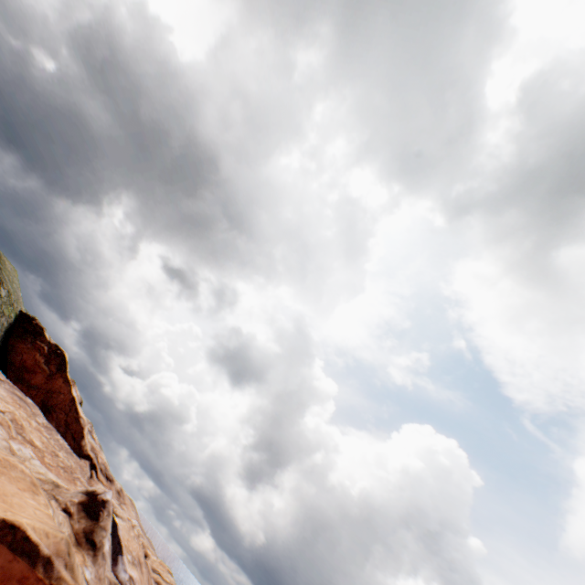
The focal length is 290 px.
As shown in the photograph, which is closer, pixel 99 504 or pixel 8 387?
pixel 99 504

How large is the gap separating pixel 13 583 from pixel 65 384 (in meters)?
47.3

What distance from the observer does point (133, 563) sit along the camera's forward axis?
91.6ft

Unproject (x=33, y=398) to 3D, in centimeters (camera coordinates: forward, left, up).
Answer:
(4153, 3679, -1512)

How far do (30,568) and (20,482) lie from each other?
4.88m

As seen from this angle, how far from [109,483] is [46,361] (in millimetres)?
23420

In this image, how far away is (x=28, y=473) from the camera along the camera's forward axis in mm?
12586

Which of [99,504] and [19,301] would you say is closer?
[99,504]

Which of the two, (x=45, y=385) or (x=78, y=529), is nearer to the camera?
(x=78, y=529)

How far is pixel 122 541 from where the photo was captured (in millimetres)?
27875

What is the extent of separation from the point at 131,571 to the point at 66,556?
25462 mm

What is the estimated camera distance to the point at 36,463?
934 inches

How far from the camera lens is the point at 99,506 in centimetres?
2247

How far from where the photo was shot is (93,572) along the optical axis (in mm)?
19031

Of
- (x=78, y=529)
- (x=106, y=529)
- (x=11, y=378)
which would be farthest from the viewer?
(x=11, y=378)

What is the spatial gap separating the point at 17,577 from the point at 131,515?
5734 cm

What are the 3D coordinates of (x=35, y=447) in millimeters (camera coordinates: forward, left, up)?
(26391, 23216, -13979)

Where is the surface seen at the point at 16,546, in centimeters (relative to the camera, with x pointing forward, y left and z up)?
(802, 756, -696)

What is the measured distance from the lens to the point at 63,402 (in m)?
44.8

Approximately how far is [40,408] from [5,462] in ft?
131

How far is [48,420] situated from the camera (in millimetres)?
43188

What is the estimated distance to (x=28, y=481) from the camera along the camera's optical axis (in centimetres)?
1218

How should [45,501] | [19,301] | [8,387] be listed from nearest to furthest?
[45,501], [8,387], [19,301]
